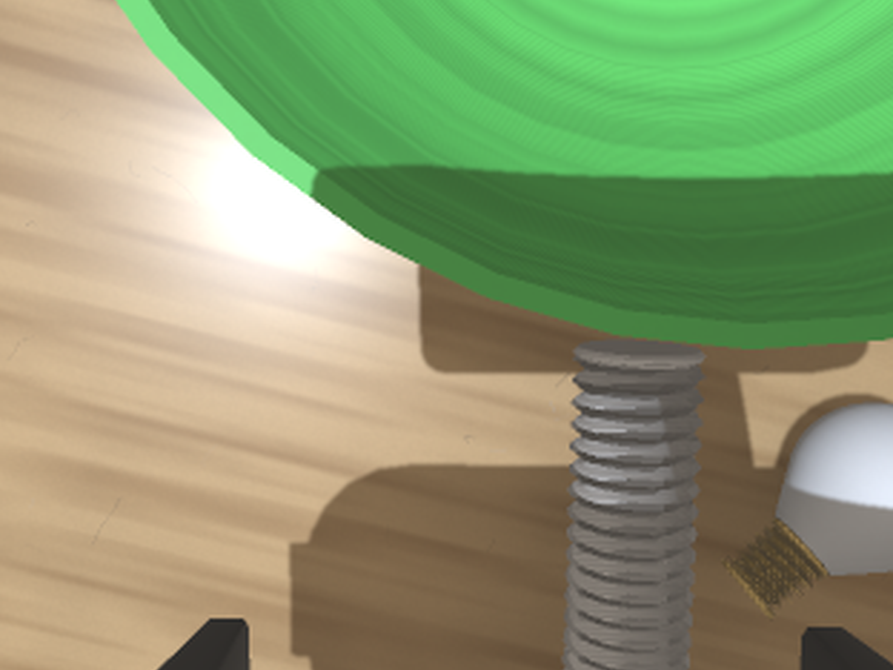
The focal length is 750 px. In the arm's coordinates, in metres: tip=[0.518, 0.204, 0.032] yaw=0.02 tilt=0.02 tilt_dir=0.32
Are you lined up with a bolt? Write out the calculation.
Bolt: pixel (628, 608)
Spot straight below the gripper: (504, 558)
Error right in the image: about 0.016 m
Error up in the image: about 0.005 m (measured parallel to the ground, though from here the point appears below the landing spot)
Image right, in the arm's axes = (cos(yaw), sin(yaw)) = (cos(0.02), sin(0.02)) = (1.000, 0.020)
Image up, in the arm's axes = (-sin(yaw), cos(yaw)) = (-0.020, 1.000)
Move = error right * image right + error up * image up = 0.016 * (1.000, 0.020) + 0.005 * (-0.020, 1.000) = (0.016, 0.005) m
New position = tip + move = (0.518, 0.204) + (0.016, 0.005) = (0.534, 0.209) m
Length of the move = sqrt(0.016^2 + 0.005^2) = 0.017 m
Lined up (within 0.02 m)? 0.017 < 0.02, so yes
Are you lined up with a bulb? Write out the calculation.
Bulb: pixel (862, 502)
Spot straight below the gripper: (504, 558)
Error right in the image: about 0.050 m
Error up in the image: about 0.020 m
Image right, in the arm's axes = (cos(yaw), sin(yaw)) = (cos(0.02), sin(0.02)) = (1.000, 0.020)
Image up, in the arm's axes = (-sin(yaw), cos(yaw)) = (-0.020, 1.000)
Move = error right * image right + error up * image up = 0.050 * (1.000, 0.020) + 0.020 * (-0.020, 1.000) = (0.050, 0.021) m
New position = tip + move = (0.518, 0.204) + (0.050, 0.021) = (0.568, 0.225) m
Length of the move = sqrt(0.050^2 + 0.021^2) = 0.054 m
Lined up (within 0.02 m)? 0.054 >= 0.02, so no
